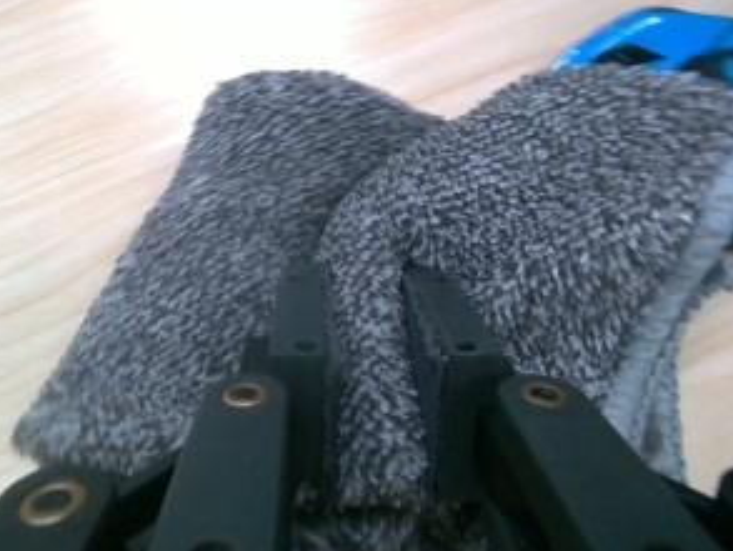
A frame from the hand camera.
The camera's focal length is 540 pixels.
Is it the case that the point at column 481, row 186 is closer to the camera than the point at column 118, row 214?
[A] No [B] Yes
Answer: [B]
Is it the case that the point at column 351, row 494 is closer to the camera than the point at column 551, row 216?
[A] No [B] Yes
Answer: [B]
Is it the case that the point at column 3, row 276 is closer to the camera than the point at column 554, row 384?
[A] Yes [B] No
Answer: [B]
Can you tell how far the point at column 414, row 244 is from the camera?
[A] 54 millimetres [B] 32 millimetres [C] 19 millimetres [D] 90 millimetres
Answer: [D]
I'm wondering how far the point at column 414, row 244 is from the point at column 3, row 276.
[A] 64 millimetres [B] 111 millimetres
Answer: [B]
